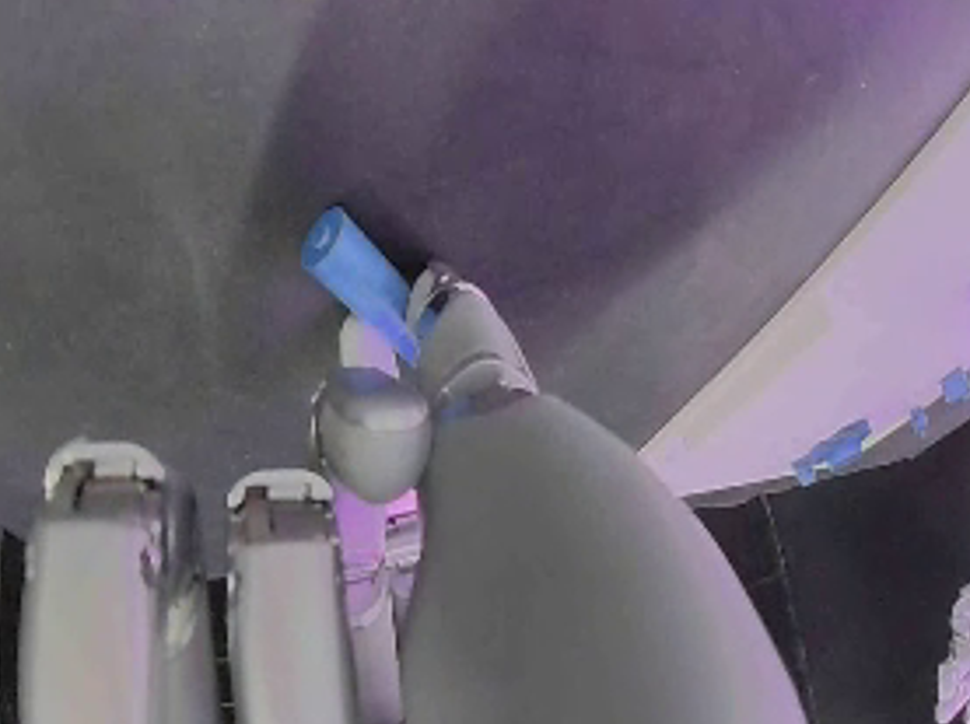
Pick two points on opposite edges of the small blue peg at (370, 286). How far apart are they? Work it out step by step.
Physical size ≈ 3.0 cm
Endpoints: (311, 227), (405, 321)
Size in the image = √((405 − 311)² + (321 − 227)²) = 133 px
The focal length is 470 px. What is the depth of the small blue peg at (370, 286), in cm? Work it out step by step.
Depth = focal length × physical size ÷ size in the image = 470 × 3.0 ÷ 133 = 10.6 cm
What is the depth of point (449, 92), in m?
0.089
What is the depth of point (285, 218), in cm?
10.4
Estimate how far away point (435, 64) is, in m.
0.083
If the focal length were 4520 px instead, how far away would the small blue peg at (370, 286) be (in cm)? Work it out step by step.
Depth = focal length × physical size ÷ size in the image = 4520 × 3.0 ÷ 133 = 102.0 cm
